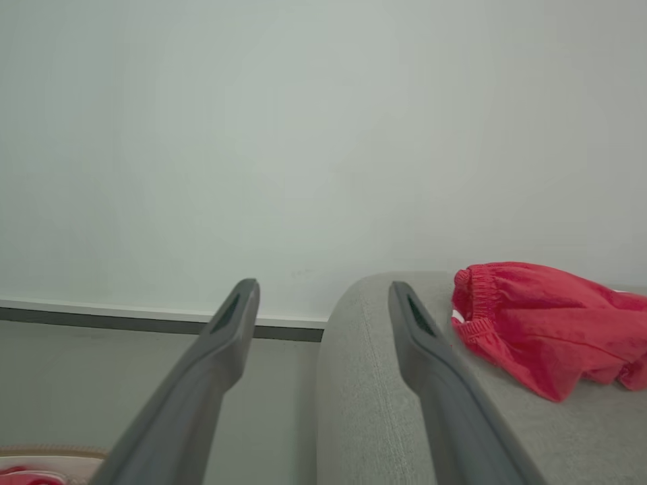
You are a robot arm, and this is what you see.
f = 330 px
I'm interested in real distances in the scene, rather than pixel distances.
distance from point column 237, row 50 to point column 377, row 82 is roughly 244 millimeters
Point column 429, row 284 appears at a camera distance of 442 millimeters.
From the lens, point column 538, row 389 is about 261 millimeters away.
